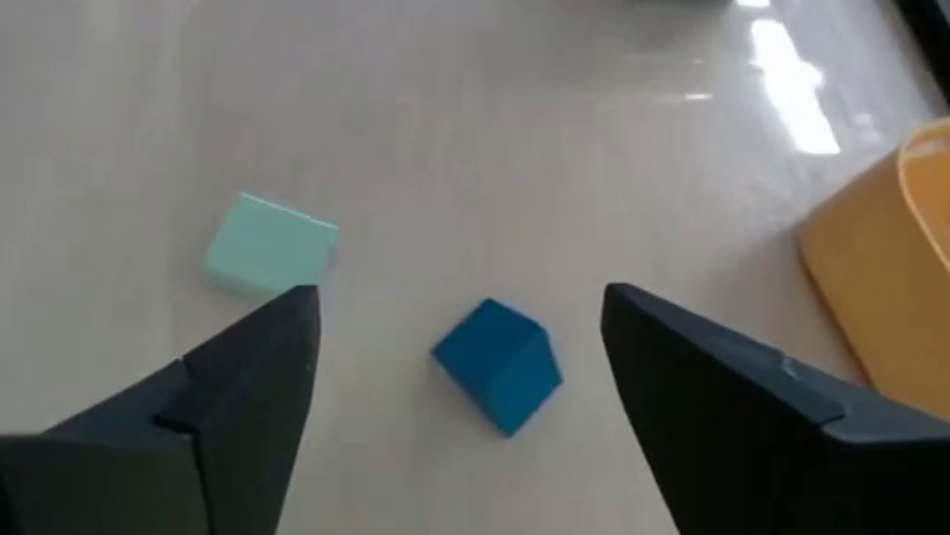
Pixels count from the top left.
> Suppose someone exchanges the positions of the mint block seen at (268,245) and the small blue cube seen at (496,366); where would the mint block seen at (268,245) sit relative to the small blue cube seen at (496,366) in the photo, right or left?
right
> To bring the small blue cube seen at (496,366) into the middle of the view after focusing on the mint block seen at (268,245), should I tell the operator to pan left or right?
right
